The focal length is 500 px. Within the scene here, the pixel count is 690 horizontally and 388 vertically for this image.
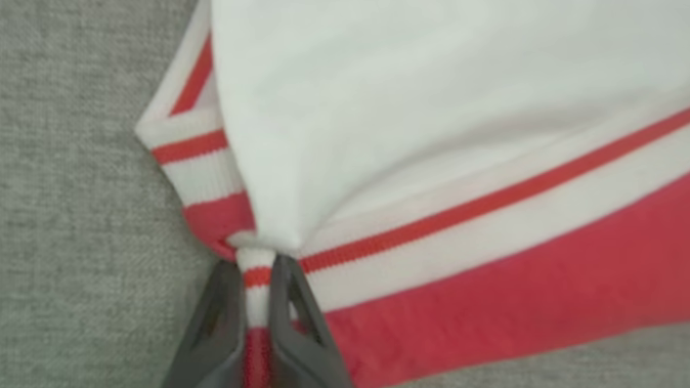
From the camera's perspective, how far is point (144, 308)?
85mm

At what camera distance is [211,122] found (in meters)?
0.09

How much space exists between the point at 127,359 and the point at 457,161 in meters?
0.08

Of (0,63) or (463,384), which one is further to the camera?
(463,384)

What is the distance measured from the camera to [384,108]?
4.10 inches

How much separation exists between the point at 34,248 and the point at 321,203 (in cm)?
5.4

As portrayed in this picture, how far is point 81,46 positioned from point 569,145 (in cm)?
10.2

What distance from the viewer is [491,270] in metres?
0.11

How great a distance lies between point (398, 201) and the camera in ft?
0.35

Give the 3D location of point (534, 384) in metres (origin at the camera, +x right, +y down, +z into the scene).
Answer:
(0.039, 0.040, 0.110)

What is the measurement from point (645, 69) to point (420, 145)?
0.06 meters

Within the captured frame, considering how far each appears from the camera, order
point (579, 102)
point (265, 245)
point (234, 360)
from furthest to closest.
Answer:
point (579, 102) → point (265, 245) → point (234, 360)

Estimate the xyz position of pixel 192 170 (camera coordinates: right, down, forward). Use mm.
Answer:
(-28, -5, 91)

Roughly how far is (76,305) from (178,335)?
0.02 m

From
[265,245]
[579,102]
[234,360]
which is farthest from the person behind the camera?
[579,102]

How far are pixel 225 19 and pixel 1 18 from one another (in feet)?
0.14

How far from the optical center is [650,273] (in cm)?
12.1

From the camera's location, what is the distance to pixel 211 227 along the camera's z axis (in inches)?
3.56

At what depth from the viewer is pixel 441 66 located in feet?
0.36

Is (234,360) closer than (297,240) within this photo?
Yes

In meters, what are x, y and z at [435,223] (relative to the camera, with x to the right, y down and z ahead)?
(0.018, 0.006, 0.107)

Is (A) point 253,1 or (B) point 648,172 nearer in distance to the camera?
(A) point 253,1

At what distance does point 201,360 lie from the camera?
0.07 m
